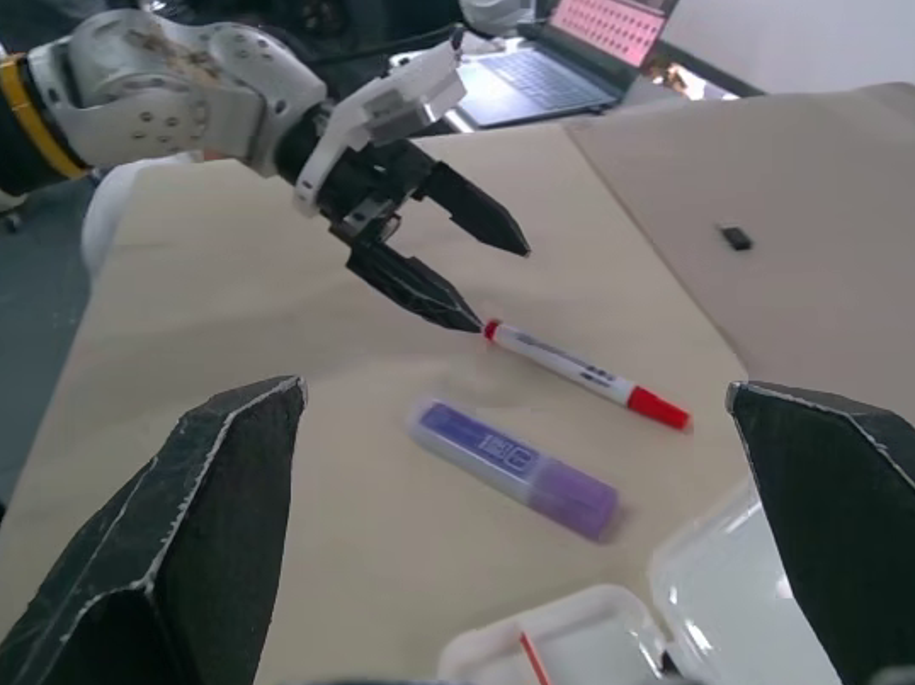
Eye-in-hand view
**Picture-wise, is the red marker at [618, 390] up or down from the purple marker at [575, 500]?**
up

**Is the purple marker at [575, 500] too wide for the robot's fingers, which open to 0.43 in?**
Yes.

